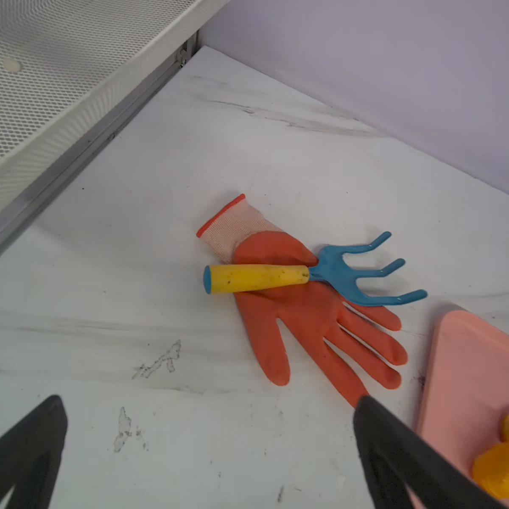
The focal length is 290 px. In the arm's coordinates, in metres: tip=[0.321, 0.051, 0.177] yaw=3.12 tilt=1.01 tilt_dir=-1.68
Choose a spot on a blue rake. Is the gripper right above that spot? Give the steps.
Blue rake: pixel (259, 278)
Spot straight below the gripper: (185, 424)
Offset right in the image ≈ 0.060 m
Offset up in the image ≈ 0.108 m
Image right, in the arm's axes = (cos(yaw), sin(yaw)) = (cos(3.12), sin(3.12)) = (-1.000, 0.022)
Image up, in the arm's axes = (-sin(yaw), cos(yaw)) = (-0.022, -1.000)
Move = offset right × image right + offset up × image up = 0.060 × (-1.000, 0.022) + 0.108 × (-0.022, -1.000) = (-0.062, -0.107) m
Goal = tip + move = (0.321, 0.051) + (-0.062, -0.107) = (0.259, -0.056) m
Distance to move = √((-0.062)² + (-0.107)²) = 0.124 m
Lined up (within 0.02 m)? 0.124 ≥ 0.02, so no
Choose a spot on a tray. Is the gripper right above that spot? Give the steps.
Tray: pixel (501, 366)
Spot straight below the gripper: (185, 424)
Offset right in the image ≈ 0.310 m
Offset up in the image ≈ 0.048 m
Image right, in the arm's axes = (cos(yaw), sin(yaw)) = (cos(3.12), sin(3.12)) = (-1.000, 0.022)
Image up, in the arm's axes = (-sin(yaw), cos(yaw)) = (-0.022, -1.000)
Move = offset right × image right + offset up × image up = 0.310 × (-1.000, 0.022) + 0.048 × (-0.022, -1.000) = (-0.311, -0.041) m
Goal = tip + move = (0.321, 0.051) + (-0.311, -0.041) = (0.010, 0.010) m
Distance to move = √((-0.311)² + (-0.041)²) = 0.314 m
Lined up (within 0.02 m)? 0.314 ≥ 0.02, so no
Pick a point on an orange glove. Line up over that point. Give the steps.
Orange glove: pixel (307, 318)
Spot straight below the gripper: (185, 424)
Offset right in the image ≈ 0.106 m
Offset up in the image ≈ 0.079 m
Image right, in the arm's axes = (cos(yaw), sin(yaw)) = (cos(3.12), sin(3.12)) = (-1.000, 0.022)
Image up, in the arm's axes = (-sin(yaw), cos(yaw)) = (-0.022, -1.000)
Move = offset right × image right + offset up × image up = 0.106 × (-1.000, 0.022) + 0.079 × (-0.022, -1.000) = (-0.108, -0.077) m
Goal = tip + move = (0.321, 0.051) + (-0.108, -0.077) = (0.213, -0.026) m
Distance to move = √((-0.108)² + (-0.077)²) = 0.133 m
Lined up already (within 0.02 m)? 0.133 ≥ 0.02, so no
